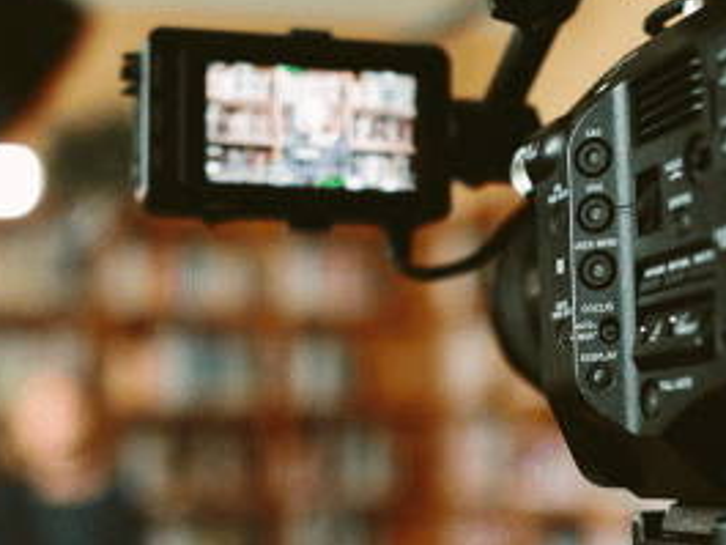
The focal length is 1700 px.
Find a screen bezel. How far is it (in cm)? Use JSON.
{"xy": [283, 201], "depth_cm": 82.8}
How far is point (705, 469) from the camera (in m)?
0.676
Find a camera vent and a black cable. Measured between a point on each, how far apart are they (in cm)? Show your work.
Camera vent: pixel (667, 97), depth ≈ 66.0 cm
Black cable: pixel (450, 267), depth ≈ 83.3 cm
Offset across the image ≈ 10.5 cm
Depth offset = 83.3 - 66.0 = 17.3 cm
Total distance = √(offset across the image² + depth offset²) = √(10.5² + 17.3²) = 20.2 cm
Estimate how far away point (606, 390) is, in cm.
69.0
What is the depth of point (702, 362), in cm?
63.8
